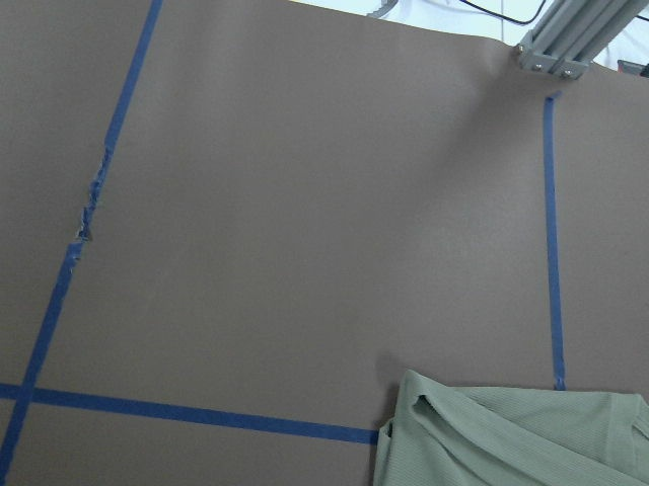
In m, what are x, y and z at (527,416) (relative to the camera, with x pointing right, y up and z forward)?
(0.158, -0.133, 0.367)

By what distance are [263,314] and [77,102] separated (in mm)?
244

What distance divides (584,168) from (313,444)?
0.36 m

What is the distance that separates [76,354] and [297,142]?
9.64 inches

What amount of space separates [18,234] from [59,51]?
174 mm

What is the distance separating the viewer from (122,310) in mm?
353

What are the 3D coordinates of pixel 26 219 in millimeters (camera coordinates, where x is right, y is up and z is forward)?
(-231, 21, 365)

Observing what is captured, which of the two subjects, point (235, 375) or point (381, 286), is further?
point (381, 286)

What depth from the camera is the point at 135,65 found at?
1.390 feet

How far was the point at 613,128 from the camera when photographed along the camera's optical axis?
0.48 meters

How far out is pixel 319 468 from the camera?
33.4 centimetres

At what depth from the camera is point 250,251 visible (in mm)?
382

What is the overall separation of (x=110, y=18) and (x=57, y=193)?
181mm

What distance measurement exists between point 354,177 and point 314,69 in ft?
0.39

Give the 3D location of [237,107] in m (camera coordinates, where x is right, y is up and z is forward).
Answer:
(-0.078, 0.124, 0.424)

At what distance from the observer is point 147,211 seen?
381 mm

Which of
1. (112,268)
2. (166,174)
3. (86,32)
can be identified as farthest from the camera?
(86,32)

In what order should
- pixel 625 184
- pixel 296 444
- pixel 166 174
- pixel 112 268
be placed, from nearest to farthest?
1. pixel 296 444
2. pixel 112 268
3. pixel 166 174
4. pixel 625 184

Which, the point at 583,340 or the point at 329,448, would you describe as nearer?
the point at 329,448

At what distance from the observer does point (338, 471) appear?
33.5 cm

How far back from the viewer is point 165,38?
43.7cm

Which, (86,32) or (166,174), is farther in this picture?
(86,32)

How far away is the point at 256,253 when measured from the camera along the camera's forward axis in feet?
1.25
